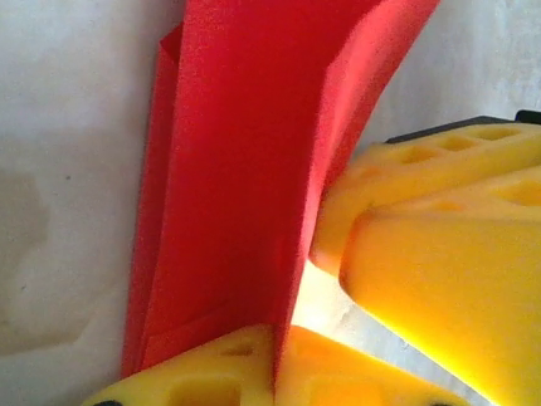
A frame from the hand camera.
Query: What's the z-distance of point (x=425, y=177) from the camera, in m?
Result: 0.101
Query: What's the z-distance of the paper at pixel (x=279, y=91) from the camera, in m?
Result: 0.077
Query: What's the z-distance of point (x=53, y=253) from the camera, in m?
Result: 0.065
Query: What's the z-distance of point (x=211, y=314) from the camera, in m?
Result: 0.084
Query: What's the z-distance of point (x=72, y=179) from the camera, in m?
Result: 0.065
